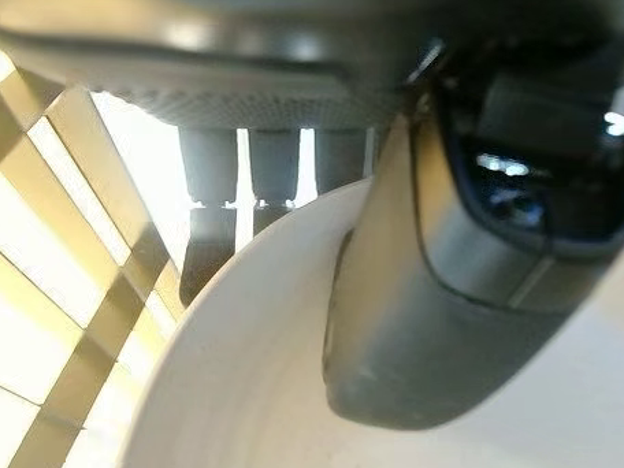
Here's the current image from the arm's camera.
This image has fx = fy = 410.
Give the depth of pixel [372, 453] relative to the camera. I need it in centimeters. Digits only. 11.0
Of pixel [274, 8] and pixel [341, 455], which one is farther from the camera? pixel [341, 455]
closest to cam between pixel [579, 394] and pixel [75, 77]? pixel [75, 77]
How far from the camera would you say pixel [415, 446] is (centimeters)? Digits only. 11.1
Tell me the distance from the camera to pixel [483, 359]. I need it in centimeters. Digits only. 6.6
What's the 3D distance pixel [579, 394] to pixel [274, 8] (centimeters)? Digits only. 12.0
How far apart are pixel [483, 359] and pixel [341, 455] in real space, point to point (centimeters)? Digits only. 6.1
